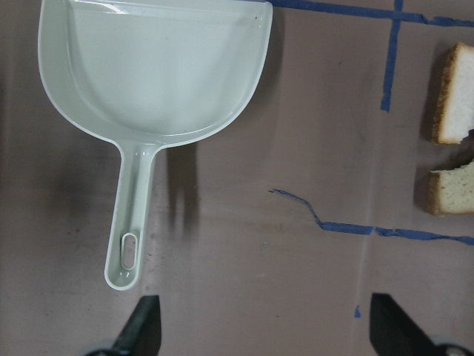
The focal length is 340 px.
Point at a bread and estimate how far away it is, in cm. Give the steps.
Location: (455, 109)
Edge pixels: (453, 47), (453, 143)
Size in pixels = 143 - 47 = 96 px
Real size ~ 10.4 cm
Depth = focal length * real size / size in pixels = 340 * 10.4 / 96 = 36.8 cm
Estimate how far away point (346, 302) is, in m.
0.395
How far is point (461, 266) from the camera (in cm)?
39.4
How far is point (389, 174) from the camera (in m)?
0.387
